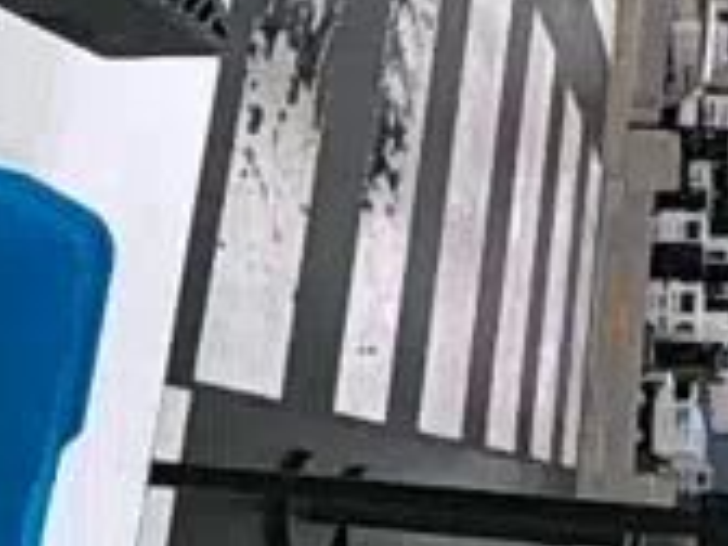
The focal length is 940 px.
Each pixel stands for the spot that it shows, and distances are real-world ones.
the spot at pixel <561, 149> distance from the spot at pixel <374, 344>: 2.8 meters
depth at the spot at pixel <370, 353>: 3.0 meters
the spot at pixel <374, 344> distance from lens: 3.0 meters
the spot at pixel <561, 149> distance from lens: 5.4 meters
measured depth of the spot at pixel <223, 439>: 2.3 meters
